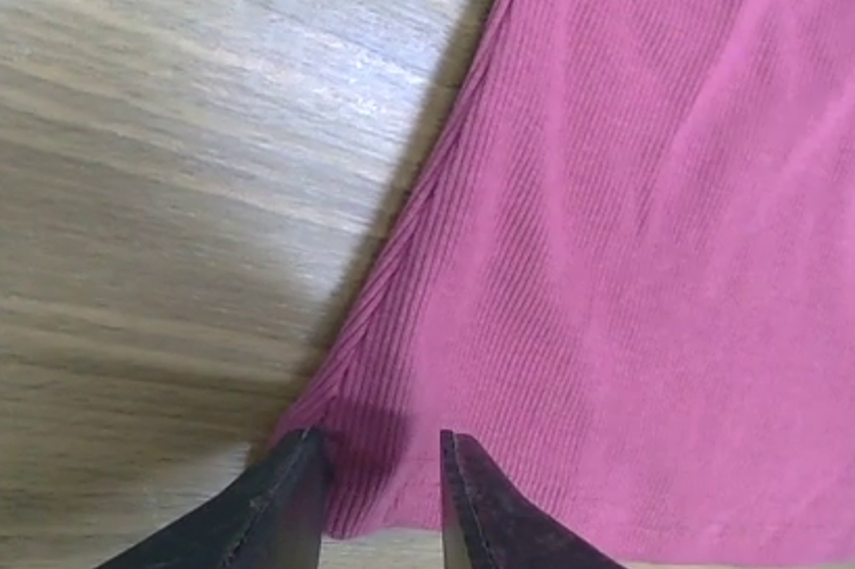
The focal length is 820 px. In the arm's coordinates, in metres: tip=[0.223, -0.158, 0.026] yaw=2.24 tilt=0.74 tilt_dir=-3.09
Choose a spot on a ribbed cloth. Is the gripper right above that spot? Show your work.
Ribbed cloth: at (728, 255)
Where the gripper would land: (345, 419)
Offset right in the image: about 0.103 m
Offset up in the image: about 0.024 m
Image right, in the arm's axes = (cos(yaw), sin(yaw)) = (cos(2.24), sin(2.24)) = (-0.620, 0.784)
Image up, in the arm's axes = (-sin(yaw), cos(yaw)) = (-0.784, -0.620)
Move = offset right * image right + offset up * image up = 0.103 * (-0.620, 0.784) + 0.024 * (-0.784, -0.620) = (-0.083, 0.066) m
Goal = tip + move = (0.223, -0.158) + (-0.083, 0.066) = (0.140, -0.092) m
Distance to move = sqrt((-0.083)^2 + 0.066^2) = 0.106 m
Lined up (within 0.02 m)? 0.106 >= 0.02, so no
